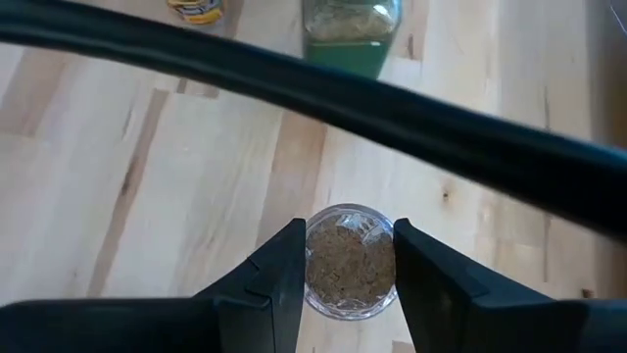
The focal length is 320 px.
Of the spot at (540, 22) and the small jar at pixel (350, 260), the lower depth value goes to the small jar at pixel (350, 260).
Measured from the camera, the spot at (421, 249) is 0.08 m away.
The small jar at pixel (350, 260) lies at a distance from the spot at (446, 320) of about 0.04 m.
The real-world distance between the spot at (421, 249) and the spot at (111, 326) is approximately 0.07 m.
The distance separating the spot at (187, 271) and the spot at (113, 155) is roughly 0.09 m.
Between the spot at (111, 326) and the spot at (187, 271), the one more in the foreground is the spot at (111, 326).
